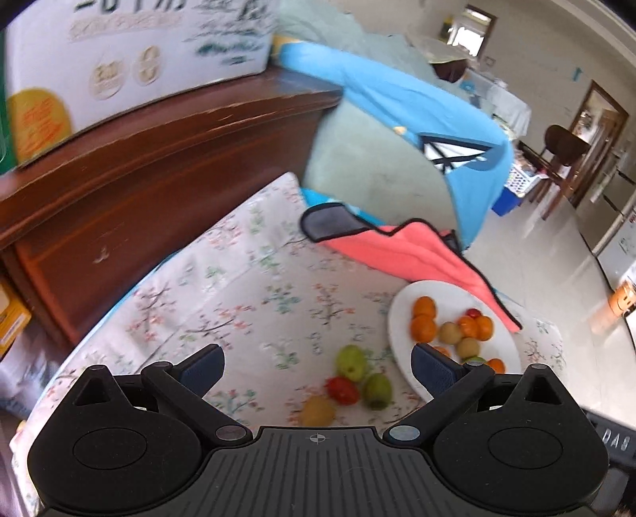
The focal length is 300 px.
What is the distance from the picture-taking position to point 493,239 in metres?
1.359

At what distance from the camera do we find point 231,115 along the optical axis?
0.228 metres

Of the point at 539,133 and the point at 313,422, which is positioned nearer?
the point at 313,422

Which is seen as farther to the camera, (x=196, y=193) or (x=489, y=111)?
(x=489, y=111)

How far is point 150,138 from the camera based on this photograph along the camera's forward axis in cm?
16.6

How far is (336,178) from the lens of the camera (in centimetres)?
50.3

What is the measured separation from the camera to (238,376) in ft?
0.806

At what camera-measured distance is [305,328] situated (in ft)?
0.984

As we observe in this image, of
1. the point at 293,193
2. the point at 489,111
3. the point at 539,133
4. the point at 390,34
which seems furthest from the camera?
the point at 539,133

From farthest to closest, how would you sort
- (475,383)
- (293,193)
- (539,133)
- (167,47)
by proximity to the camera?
(539,133), (293,193), (167,47), (475,383)

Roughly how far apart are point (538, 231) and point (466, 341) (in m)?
2.081

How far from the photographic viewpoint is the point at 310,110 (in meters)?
0.349

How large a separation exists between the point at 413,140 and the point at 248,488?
461mm

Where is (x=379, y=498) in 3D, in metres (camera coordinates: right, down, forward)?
(0.011, 0.040, 0.041)

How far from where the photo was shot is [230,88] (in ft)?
0.835

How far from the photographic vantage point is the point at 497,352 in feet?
1.118

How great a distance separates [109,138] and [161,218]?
4.32 inches

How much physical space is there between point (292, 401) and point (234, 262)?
6.60 inches

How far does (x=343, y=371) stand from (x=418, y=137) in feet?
1.146

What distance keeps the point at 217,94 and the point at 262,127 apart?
3.21 inches

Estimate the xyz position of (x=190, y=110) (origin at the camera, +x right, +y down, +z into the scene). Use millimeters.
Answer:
(-101, -130, 193)

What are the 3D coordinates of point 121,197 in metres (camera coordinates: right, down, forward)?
(-0.152, -0.059, 0.186)

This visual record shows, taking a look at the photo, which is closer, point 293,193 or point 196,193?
point 196,193
